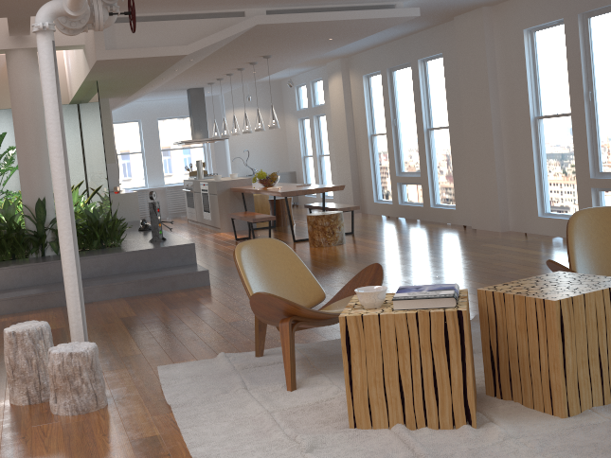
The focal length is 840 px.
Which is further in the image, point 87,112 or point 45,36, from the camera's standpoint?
point 87,112

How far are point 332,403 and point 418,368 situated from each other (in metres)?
0.64

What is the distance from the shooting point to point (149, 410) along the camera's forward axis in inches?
171

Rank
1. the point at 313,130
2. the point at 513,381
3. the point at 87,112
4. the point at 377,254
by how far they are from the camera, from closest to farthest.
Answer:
the point at 513,381, the point at 377,254, the point at 87,112, the point at 313,130

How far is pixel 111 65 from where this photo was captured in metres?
8.40

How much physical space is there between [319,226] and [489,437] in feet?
22.8

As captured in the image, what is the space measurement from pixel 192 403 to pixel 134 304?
3342 millimetres

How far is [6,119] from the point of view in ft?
41.9

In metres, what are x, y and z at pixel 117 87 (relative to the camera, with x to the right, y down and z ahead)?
(-2.47, -1.86, 10.92)

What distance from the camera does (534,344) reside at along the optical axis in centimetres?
375

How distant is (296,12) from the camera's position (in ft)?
28.3

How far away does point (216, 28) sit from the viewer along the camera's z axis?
8.32 m

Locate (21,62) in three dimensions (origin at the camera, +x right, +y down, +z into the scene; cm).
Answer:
(-299, -175, 870)

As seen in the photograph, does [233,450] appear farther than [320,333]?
No

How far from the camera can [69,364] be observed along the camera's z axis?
435 cm

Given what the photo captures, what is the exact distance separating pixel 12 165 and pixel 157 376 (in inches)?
348

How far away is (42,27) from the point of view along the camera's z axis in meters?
4.90

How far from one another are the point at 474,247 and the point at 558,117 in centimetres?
169

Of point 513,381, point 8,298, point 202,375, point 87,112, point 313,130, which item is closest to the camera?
point 513,381

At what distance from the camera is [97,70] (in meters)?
8.70

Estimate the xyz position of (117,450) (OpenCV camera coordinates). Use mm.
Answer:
(-839, 991, 3779)

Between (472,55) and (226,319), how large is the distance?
5439 mm
